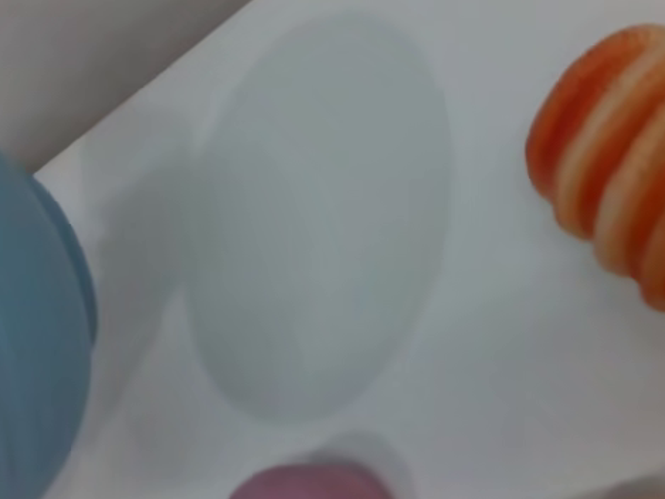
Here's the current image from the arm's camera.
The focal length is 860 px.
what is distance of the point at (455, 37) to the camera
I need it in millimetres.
Estimated at 310 mm.
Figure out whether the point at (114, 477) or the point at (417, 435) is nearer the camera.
The point at (417, 435) is closest.
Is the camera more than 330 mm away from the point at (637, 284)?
No.
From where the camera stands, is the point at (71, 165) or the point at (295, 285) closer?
Looks like the point at (295, 285).
